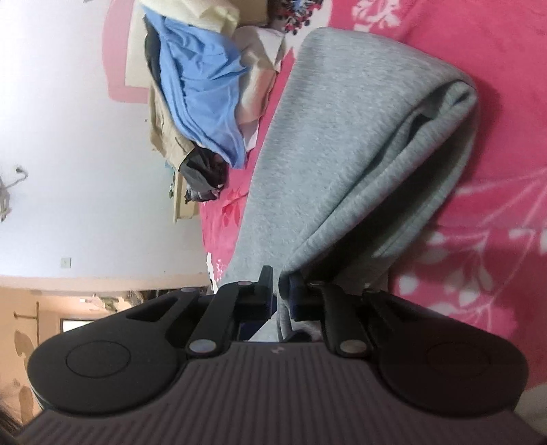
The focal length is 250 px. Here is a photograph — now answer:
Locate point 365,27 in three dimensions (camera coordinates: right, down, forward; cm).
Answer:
(8.3, -18.2, 17.9)

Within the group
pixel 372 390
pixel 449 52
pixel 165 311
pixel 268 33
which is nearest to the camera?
pixel 372 390

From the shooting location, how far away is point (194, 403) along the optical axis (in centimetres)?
3.9

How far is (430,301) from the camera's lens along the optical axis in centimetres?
14.9

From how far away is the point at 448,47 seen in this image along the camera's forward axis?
114 millimetres

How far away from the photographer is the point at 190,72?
34.0cm

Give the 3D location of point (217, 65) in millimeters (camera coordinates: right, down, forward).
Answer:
(-86, -222, 309)

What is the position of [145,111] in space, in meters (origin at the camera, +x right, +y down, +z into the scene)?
(-0.710, -0.586, 1.142)

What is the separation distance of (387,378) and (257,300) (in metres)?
0.05

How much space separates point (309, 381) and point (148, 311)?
5.4 centimetres

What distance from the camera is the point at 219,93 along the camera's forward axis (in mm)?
341

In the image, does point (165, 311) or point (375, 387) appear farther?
point (165, 311)

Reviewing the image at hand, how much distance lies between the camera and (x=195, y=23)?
25.8 cm

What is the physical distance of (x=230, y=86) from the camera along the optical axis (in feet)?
1.06

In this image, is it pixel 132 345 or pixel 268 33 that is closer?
pixel 132 345

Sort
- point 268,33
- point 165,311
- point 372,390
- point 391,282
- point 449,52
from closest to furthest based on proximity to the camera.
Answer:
point 372,390, point 165,311, point 449,52, point 391,282, point 268,33

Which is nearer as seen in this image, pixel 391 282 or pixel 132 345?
pixel 132 345

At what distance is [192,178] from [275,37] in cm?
36.2

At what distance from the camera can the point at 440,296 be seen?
0.465 ft

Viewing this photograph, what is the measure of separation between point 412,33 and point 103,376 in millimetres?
250

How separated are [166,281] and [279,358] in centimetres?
178.0

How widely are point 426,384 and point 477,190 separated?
12.5 centimetres

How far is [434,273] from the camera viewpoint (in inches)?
5.78
